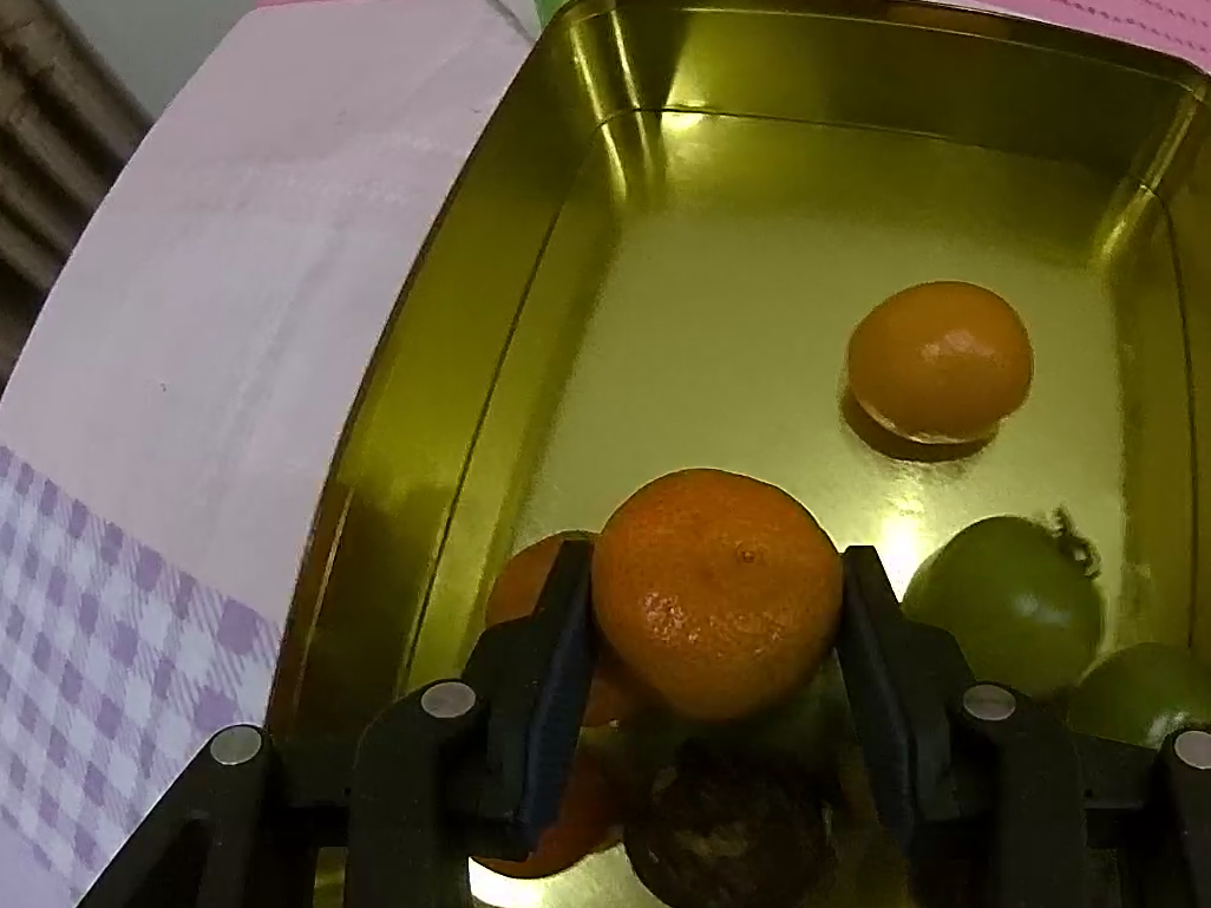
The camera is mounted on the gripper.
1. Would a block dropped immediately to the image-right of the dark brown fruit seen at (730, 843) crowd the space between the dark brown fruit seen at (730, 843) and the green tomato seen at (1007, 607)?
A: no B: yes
B
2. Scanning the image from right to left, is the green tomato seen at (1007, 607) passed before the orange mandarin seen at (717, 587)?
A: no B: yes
B
